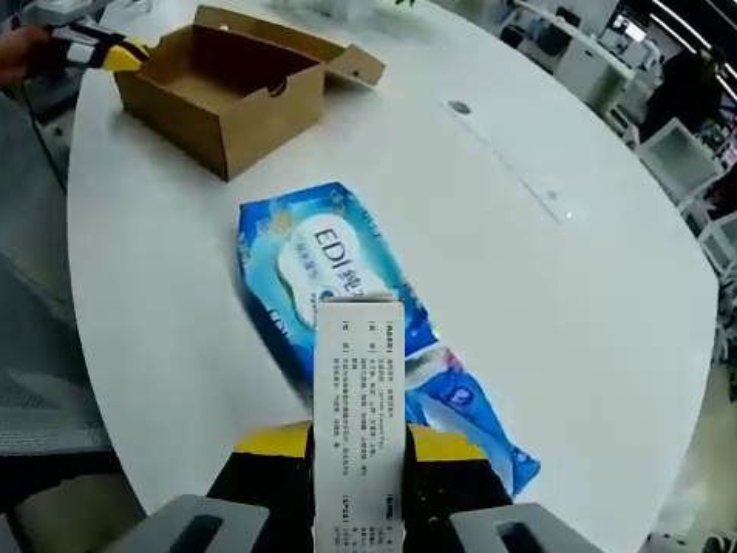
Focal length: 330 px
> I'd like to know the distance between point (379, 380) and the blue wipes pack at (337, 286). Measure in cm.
15.7
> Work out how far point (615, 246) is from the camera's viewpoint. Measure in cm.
41.4
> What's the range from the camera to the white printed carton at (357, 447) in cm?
8.6
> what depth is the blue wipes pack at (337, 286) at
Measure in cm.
24.7
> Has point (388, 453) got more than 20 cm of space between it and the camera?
Nope
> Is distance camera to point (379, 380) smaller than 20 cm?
Yep
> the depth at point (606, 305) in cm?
34.9
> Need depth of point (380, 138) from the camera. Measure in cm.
39.8
